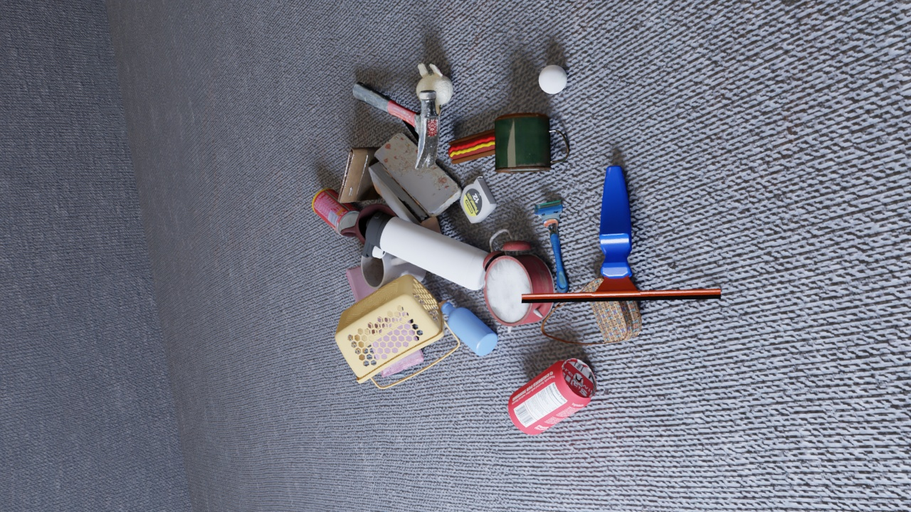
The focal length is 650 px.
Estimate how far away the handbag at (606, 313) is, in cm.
95.1
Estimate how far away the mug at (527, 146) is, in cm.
96.7
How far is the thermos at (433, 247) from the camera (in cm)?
112.8
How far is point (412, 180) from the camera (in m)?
1.18
